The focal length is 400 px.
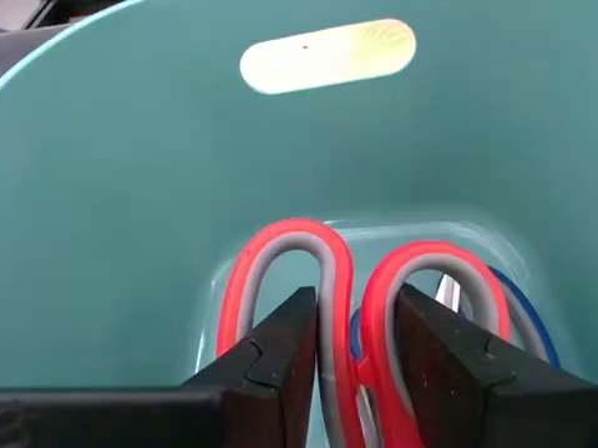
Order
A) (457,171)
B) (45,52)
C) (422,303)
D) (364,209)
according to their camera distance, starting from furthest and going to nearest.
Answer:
(364,209)
(457,171)
(45,52)
(422,303)

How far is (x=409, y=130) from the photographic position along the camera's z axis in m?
0.159

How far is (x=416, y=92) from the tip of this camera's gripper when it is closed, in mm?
83

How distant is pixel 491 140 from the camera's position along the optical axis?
0.151 metres

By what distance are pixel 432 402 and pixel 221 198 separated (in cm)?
13.1

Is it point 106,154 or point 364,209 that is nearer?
point 106,154

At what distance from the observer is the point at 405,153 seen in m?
0.167

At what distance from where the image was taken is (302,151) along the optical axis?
0.570ft

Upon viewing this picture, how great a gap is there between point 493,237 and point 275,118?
10.5 cm

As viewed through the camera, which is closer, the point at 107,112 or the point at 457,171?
the point at 107,112

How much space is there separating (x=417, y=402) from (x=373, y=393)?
0.011 metres

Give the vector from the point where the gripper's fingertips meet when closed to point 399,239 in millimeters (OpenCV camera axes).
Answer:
(32, -13, 74)

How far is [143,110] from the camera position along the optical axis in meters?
0.149

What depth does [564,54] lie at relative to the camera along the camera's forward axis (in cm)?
11.8

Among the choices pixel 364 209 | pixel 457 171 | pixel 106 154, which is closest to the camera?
pixel 106 154

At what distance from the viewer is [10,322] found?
0.119 metres

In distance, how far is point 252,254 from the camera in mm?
107

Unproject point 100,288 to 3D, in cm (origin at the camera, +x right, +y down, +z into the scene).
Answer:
(-7.1, 2.3, 14.7)

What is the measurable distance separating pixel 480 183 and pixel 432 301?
96mm

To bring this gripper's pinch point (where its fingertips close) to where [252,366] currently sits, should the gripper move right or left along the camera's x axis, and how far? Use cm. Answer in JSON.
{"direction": "left", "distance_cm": 2.1}

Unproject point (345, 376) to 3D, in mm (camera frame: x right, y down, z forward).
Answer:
(11, 35, 92)

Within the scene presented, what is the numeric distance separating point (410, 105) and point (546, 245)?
78 millimetres

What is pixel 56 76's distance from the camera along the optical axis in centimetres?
12.8

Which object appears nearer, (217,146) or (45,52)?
(45,52)

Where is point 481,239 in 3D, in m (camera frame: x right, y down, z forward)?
(0.079, 0.007, 0.171)

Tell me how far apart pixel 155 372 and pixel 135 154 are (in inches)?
3.48

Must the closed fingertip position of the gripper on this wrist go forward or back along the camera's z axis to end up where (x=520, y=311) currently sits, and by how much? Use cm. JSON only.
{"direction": "forward", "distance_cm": 3.9}
